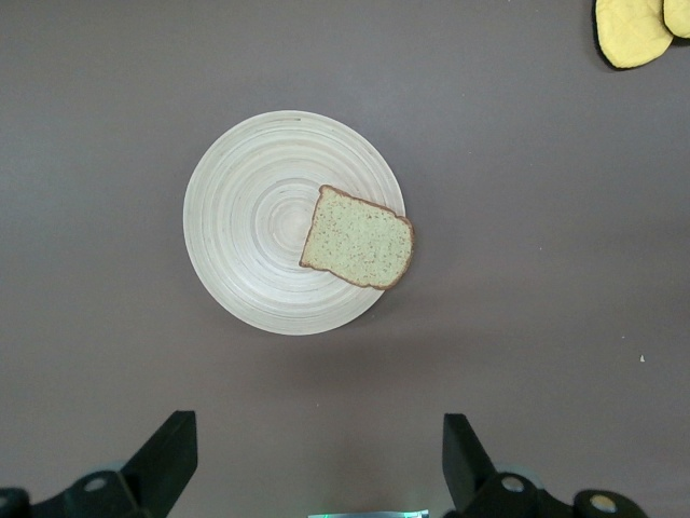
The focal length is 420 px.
sensor-to-bread at 358,239 distance: 21.5 inches
camera range to the point at 226,417: 25.4 inches
the plate at 248,232 depth (from camera): 23.0 inches
the point at 646,400 depth (from camera): 24.0 inches
distance from camera to the point at 134,329: 24.7 inches
the point at 333,395 range from camera: 24.9 inches
